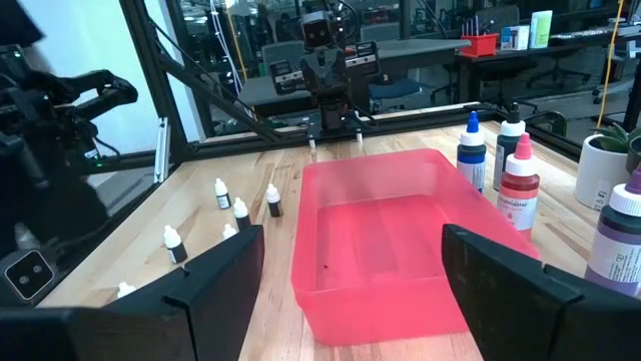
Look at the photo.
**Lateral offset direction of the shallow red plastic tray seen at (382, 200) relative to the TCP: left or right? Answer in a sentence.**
The side of the gripper that the shallow red plastic tray seen at (382, 200) is on is the right.

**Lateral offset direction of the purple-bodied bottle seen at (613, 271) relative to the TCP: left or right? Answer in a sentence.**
The side of the gripper that the purple-bodied bottle seen at (613, 271) is on is the right.

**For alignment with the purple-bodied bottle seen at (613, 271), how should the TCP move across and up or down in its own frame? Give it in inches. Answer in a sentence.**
The alignment correction needed for the purple-bodied bottle seen at (613, 271) in the gripper's own frame is 8.7 in to the right and 4.0 in down.

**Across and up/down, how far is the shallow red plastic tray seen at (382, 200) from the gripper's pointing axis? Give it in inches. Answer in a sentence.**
To line the gripper up with the shallow red plastic tray seen at (382, 200) in its own frame, it should move 2.8 in to the right and 5.3 in down.

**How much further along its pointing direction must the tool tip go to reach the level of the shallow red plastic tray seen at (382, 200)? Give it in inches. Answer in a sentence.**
For the fingertips to be even with the shallow red plastic tray seen at (382, 200), the arm must advance 13.3 in.

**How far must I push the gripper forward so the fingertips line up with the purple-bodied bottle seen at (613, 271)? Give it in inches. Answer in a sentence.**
For the fingertips to be even with the purple-bodied bottle seen at (613, 271), the arm must advance 4.8 in.

